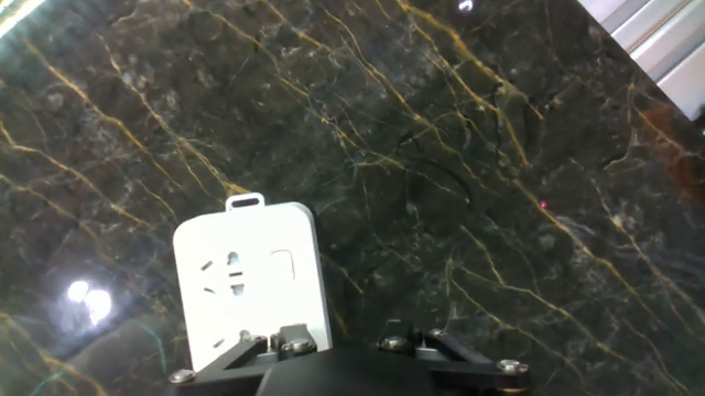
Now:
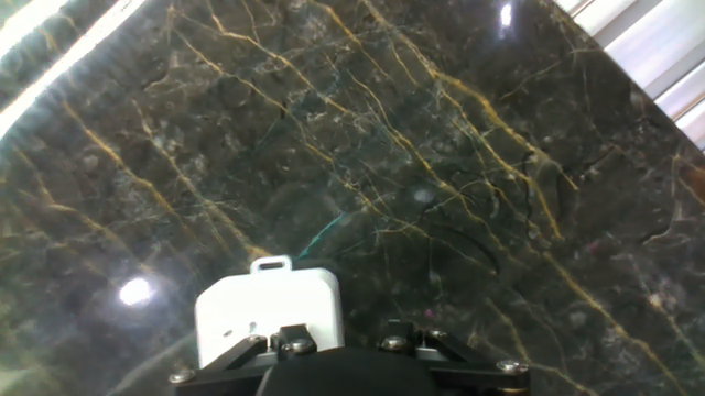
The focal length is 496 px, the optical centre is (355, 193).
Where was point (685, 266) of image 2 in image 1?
[642, 188]
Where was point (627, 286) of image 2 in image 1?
[591, 209]
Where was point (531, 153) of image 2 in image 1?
[499, 85]
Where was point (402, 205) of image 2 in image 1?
[378, 138]
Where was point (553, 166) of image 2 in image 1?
[520, 97]
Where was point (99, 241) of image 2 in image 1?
[67, 182]
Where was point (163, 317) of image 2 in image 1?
[139, 258]
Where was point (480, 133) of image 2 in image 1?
[452, 66]
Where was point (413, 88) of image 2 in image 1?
[386, 22]
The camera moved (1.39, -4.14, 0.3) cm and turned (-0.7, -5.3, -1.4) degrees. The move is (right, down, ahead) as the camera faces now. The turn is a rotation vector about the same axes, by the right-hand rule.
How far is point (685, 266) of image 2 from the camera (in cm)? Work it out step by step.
In image 1: (642, 188)
Lens distortion: small
Without the rotation = (642, 188) rotated by (0.7, 5.3, 1.4) degrees = (707, 189)
Shift in y = 189 - 266 = -77 px
Pixels from centre = 189 - 193 = -4 px
Depth = (focal length · move down - pixels from centre · move ahead) / shift = (496 · (-4.14) - (-4) · 0.3) / (-77) = (-2053.44 - (-1.2)) / (-77) = -2052.24 / (-77) = 26.7 cm
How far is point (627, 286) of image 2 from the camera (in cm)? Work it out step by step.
In image 1: (591, 209)
Lens distortion: small
Without the rotation = (591, 209) rotated by (0.7, 5.3, 1.4) degrees = (649, 210)
Shift in y = 210 - 286 = -76 px
Pixels from centre = 210 - 193 = 17 px
Depth = (focal length · move down - pixels from centre · move ahead) / shift = (496 · (-4.14) - 17 · 0.3) / (-76) = (-2053.44 - 5.1) / (-76) = -2058.54 / (-76) = 27.1 cm
